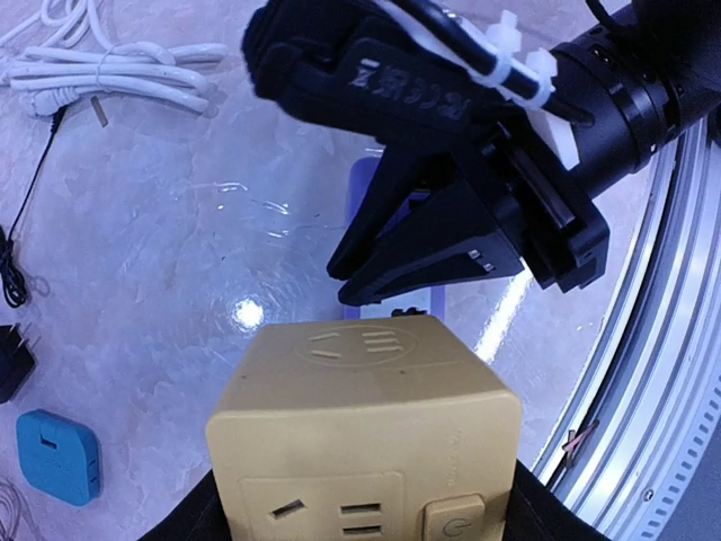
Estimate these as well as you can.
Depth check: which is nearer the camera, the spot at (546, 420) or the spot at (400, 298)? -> The spot at (400, 298)
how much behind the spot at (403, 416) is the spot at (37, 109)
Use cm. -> 12.7cm
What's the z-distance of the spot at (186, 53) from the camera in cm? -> 19.3cm
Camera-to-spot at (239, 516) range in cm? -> 6.3cm
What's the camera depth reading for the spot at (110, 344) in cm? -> 20.9cm
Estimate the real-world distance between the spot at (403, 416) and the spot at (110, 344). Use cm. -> 21.8cm
